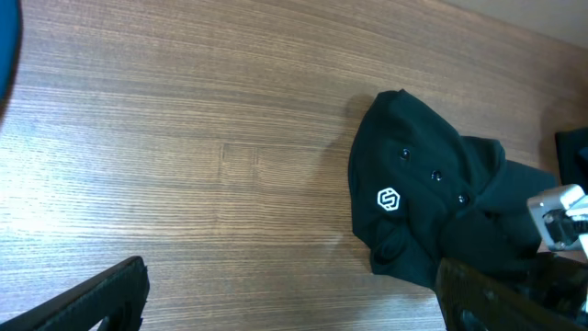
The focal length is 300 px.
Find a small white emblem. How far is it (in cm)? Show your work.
Location: (389, 198)
Opposite edges: (389, 188), (389, 211)
Span in pixels = 211 - 188 = 23 px
Real span ≈ 2.3 cm
Distance = focal length × real span / span in pixels = 300 × 2.3 / 23 = 30.0 cm
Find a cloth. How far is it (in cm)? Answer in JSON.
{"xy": [439, 191], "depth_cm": 29.9}
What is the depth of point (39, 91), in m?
0.267
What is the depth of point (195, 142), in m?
0.302
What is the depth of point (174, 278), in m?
0.270
